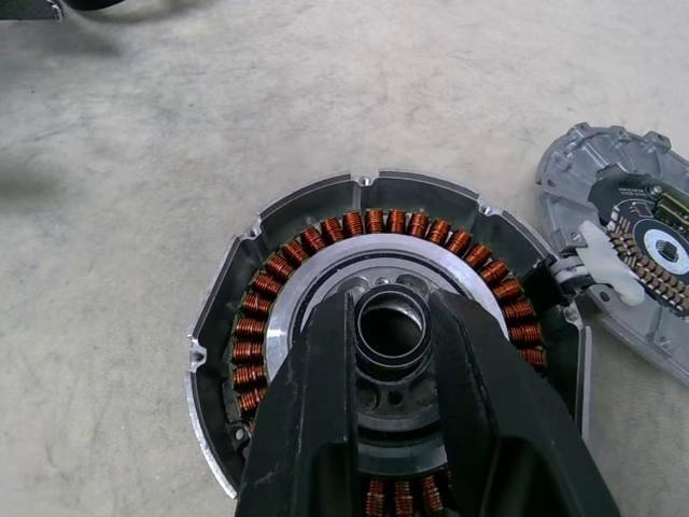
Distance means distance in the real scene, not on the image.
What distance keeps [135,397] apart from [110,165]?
0.079m

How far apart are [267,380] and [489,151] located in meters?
0.106

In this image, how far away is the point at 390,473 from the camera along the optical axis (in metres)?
0.086

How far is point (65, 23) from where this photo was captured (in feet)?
0.572

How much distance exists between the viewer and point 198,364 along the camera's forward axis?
9.2 centimetres

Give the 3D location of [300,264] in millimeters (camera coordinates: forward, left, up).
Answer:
(110, 9, -2)

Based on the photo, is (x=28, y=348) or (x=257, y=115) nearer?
(x=28, y=348)

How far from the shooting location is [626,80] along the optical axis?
6.43 inches

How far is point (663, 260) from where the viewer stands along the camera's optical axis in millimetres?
113

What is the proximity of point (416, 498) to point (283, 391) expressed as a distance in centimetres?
4.5

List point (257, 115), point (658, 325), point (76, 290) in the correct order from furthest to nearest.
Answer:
point (257, 115), point (76, 290), point (658, 325)

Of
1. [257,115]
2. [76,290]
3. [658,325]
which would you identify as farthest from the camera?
[257,115]

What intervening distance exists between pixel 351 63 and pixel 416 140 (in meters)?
0.044

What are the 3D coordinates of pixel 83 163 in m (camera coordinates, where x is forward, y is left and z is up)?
(0.144, 0.085, 0.032)

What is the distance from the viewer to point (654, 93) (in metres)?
0.160

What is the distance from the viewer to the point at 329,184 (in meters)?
0.115

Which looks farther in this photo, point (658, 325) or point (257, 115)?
point (257, 115)

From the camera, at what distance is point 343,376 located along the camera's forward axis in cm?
6.5

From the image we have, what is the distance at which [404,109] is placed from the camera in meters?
0.156

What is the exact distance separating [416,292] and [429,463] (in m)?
0.039

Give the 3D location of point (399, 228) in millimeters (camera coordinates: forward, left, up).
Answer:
(115, -17, 8)

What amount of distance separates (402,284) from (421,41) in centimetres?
11.4
